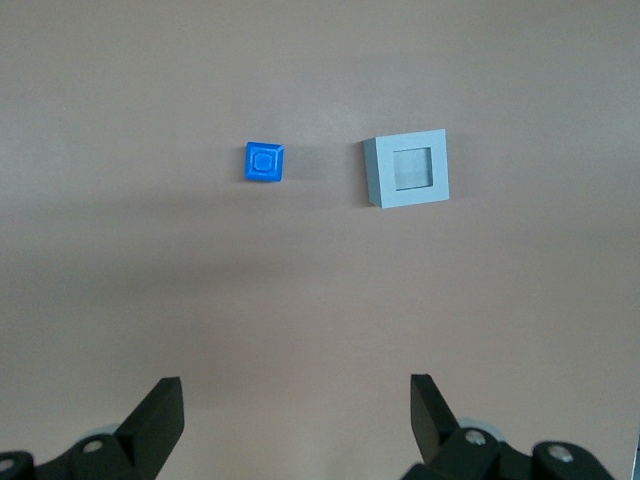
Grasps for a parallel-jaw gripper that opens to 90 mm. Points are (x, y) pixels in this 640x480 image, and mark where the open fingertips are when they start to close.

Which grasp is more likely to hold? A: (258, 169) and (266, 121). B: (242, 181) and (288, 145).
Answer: B

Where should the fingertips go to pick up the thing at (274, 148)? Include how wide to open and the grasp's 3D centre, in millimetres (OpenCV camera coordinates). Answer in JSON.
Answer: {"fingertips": [[238, 159], [290, 164]], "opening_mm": 67, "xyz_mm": [-77, -102, 501]}

